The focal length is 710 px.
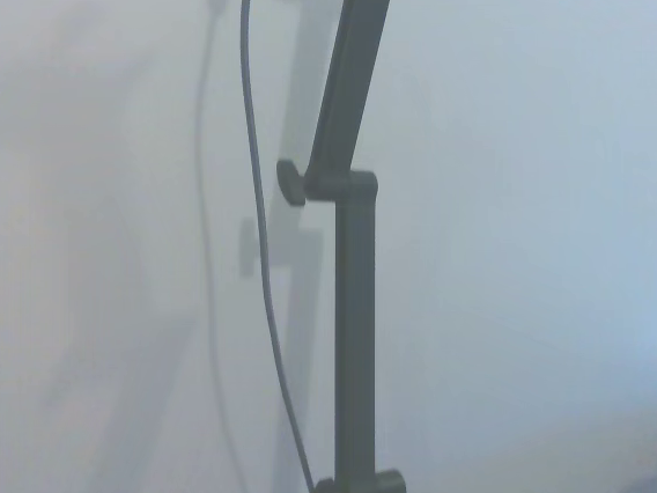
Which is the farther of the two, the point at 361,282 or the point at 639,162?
the point at 639,162

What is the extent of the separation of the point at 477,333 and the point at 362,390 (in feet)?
0.779

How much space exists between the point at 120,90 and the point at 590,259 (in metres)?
0.526

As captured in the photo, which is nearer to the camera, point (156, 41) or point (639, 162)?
point (156, 41)

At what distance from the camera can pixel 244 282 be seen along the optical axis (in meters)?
0.615

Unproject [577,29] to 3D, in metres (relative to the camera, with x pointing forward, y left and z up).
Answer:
(0.703, -0.245, 0.214)

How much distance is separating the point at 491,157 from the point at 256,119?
0.242 metres

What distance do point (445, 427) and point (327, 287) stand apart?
0.737ft

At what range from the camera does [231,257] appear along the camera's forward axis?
60.4 cm

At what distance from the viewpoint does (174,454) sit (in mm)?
623

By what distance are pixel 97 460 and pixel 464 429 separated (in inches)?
15.01

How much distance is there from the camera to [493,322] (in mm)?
744

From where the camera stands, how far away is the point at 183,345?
1.982ft

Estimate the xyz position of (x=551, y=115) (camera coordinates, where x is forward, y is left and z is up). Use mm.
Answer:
(713, -222, 132)

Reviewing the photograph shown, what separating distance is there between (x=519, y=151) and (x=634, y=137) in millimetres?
158

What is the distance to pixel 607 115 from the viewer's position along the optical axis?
748 mm

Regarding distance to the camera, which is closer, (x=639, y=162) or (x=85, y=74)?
(x=85, y=74)

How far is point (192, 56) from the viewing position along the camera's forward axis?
55.3 cm

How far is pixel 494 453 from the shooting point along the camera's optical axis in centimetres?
79.7

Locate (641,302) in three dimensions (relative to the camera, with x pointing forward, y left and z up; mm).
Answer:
(842, -369, -66)

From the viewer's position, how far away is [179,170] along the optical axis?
56.8 cm
